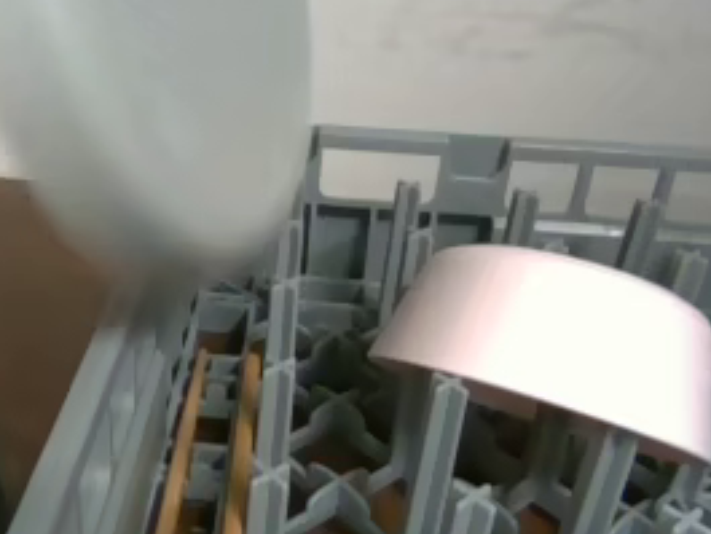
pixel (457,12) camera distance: 58.0 cm.
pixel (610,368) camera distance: 28.1 cm.
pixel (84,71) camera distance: 19.4 cm.
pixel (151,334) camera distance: 31.5 cm.
